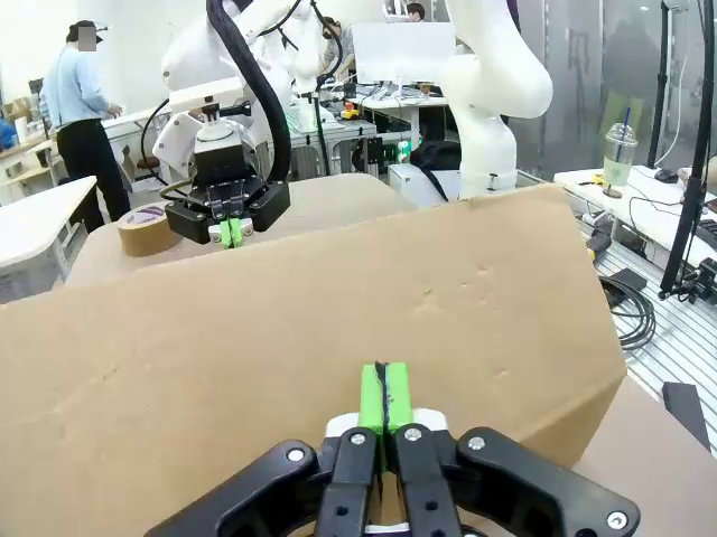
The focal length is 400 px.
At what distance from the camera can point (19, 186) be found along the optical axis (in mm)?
2582

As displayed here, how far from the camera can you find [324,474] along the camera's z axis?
0.316 feet

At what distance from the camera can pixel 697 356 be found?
510mm

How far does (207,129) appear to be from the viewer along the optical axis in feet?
1.221

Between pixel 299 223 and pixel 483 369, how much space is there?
50.3cm

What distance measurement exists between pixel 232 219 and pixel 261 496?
0.936ft

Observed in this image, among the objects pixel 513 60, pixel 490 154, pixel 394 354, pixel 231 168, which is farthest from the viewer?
pixel 490 154

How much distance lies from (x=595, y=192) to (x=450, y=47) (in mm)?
1403

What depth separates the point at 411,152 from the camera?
2059mm

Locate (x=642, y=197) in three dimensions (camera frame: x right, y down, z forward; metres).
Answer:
(0.738, -0.233, 0.877)

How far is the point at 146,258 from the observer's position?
548 mm

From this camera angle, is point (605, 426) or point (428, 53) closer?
point (605, 426)

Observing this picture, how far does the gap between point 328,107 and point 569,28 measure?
1879 mm

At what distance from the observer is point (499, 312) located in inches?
7.69

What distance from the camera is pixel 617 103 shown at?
2171mm

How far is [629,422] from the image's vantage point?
0.939ft

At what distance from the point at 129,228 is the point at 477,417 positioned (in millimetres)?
562

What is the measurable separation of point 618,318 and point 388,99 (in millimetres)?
1846

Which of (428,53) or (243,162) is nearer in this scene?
(243,162)

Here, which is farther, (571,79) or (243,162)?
(571,79)

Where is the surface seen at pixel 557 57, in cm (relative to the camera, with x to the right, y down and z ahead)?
(146.6, -172.6, 247.8)

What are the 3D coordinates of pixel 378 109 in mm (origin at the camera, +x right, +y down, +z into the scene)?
(82, -1003, 2149)

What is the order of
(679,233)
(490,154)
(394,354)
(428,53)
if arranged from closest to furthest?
(394,354) → (679,233) → (490,154) → (428,53)
